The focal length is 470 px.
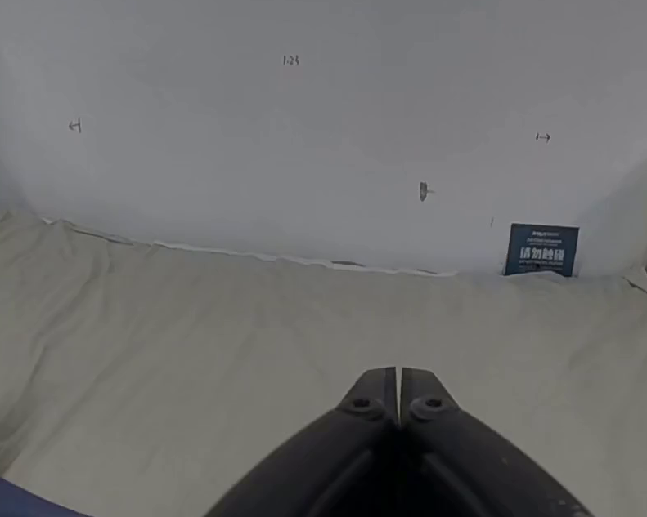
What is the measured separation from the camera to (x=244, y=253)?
120.0cm

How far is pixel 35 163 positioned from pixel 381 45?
1086 mm

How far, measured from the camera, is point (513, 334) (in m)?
0.765

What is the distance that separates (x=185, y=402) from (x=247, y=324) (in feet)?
0.735

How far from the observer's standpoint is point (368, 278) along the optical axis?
3.308 feet

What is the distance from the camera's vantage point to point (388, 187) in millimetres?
1073

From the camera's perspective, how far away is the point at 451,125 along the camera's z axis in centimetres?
99.7

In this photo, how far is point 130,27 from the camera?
105.7cm

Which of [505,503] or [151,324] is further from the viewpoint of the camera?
[151,324]

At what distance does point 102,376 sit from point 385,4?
36.17 inches

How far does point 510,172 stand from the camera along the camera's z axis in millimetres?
1007

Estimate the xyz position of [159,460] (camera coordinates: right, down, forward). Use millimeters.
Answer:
(-189, 231, 488)

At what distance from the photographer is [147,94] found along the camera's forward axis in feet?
3.639

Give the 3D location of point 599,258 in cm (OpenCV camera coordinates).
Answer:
(68.8, 2.2, 103.1)

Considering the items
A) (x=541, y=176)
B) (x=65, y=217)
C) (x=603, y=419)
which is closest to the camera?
(x=603, y=419)

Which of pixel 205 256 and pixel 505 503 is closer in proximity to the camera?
pixel 505 503

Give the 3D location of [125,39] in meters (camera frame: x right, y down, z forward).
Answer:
(-0.544, -0.543, 1.071)

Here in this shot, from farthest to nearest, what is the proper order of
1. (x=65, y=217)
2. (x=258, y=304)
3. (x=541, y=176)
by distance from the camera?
(x=65, y=217)
(x=541, y=176)
(x=258, y=304)

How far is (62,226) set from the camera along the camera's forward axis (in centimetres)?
114.8

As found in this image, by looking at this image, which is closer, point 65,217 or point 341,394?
point 341,394

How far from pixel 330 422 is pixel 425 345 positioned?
0.676 metres

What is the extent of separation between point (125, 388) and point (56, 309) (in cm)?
27.3

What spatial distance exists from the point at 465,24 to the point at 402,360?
0.738 meters
